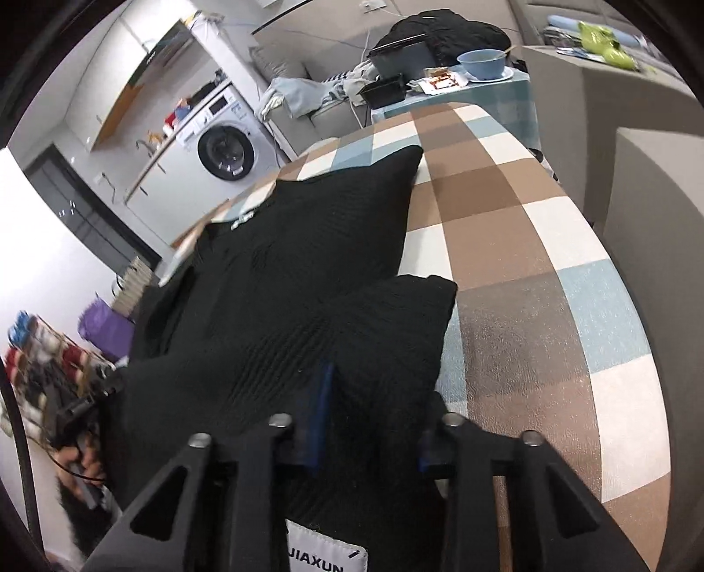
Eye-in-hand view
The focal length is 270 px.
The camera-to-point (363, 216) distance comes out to 8 inches.
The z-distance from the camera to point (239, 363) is 7 inches.
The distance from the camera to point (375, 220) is 8 inches.
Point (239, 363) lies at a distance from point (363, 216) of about 6 inches.
